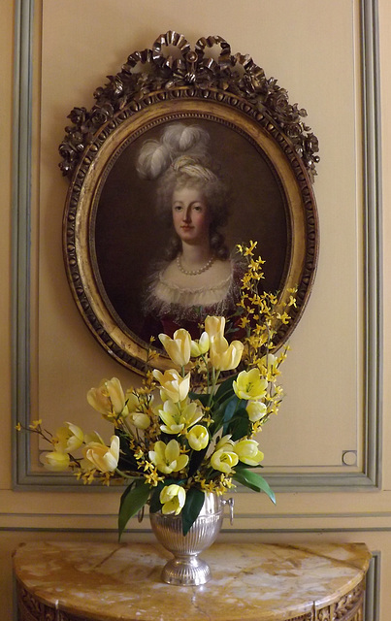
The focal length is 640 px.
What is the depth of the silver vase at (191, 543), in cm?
156.5
